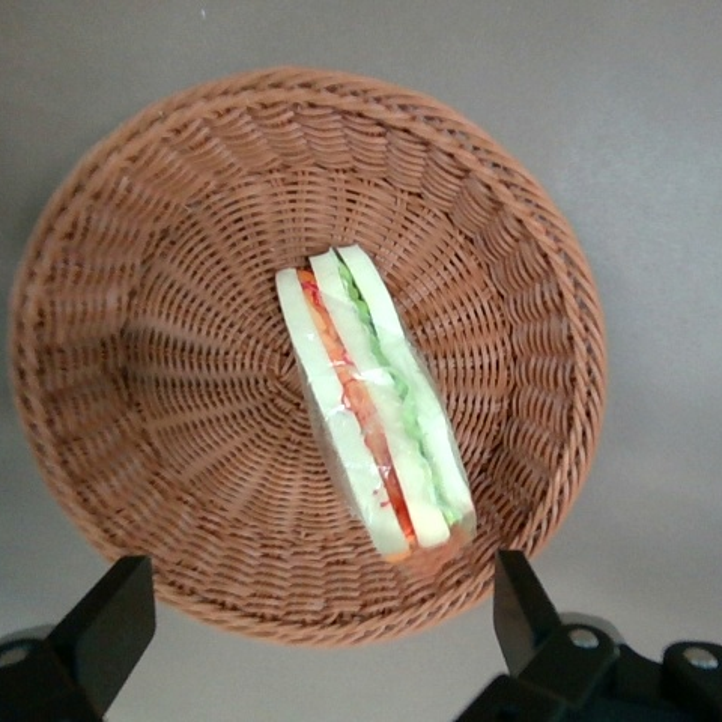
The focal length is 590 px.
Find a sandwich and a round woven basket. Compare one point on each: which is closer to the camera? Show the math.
Sandwich: pixel (375, 399), depth ≈ 24.7 cm
Round woven basket: pixel (145, 333), depth ≈ 32.2 cm
Comparison: 24.7 < 32.2
Answer: sandwich
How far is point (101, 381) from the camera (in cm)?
31.5
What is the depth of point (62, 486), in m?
0.299
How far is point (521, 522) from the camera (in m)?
0.304
